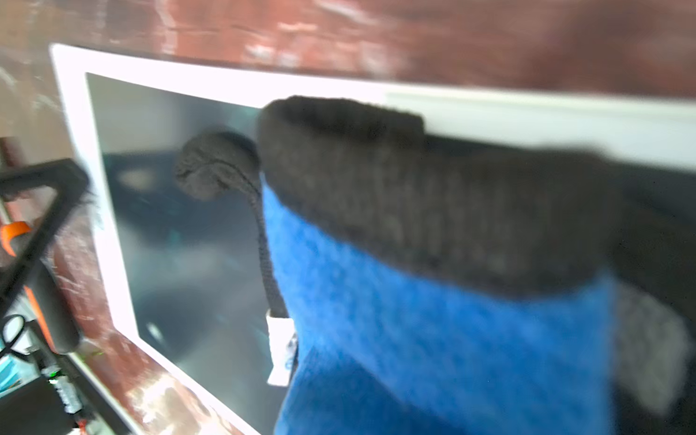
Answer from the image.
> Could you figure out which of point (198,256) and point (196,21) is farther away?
point (198,256)
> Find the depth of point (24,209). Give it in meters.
0.247 metres
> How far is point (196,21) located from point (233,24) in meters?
0.016 metres
